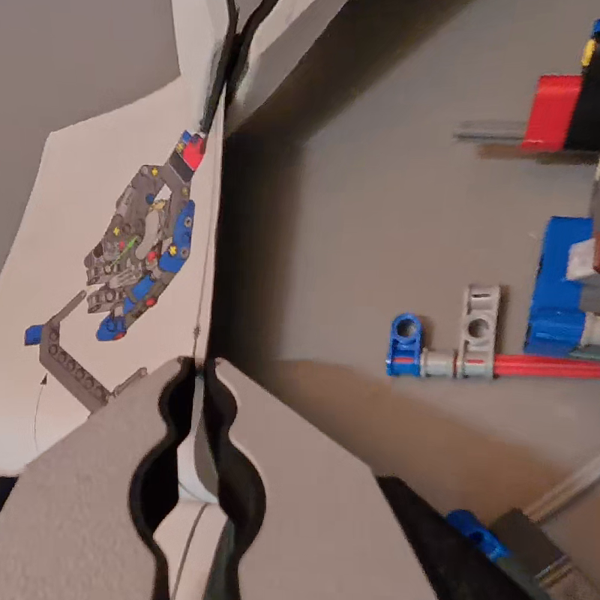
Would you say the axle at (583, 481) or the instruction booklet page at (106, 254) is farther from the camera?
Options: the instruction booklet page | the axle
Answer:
the instruction booklet page
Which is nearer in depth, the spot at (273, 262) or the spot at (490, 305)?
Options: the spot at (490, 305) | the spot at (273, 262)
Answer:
the spot at (490, 305)
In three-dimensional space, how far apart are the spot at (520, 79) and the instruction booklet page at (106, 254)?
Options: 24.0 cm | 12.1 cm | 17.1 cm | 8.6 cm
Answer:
12.1 cm
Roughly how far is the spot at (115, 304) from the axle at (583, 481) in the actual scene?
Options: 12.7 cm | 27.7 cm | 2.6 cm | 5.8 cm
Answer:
12.7 cm
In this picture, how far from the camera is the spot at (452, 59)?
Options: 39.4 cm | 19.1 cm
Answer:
19.1 cm
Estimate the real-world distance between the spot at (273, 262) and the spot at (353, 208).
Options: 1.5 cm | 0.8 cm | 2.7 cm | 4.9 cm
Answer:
2.7 cm
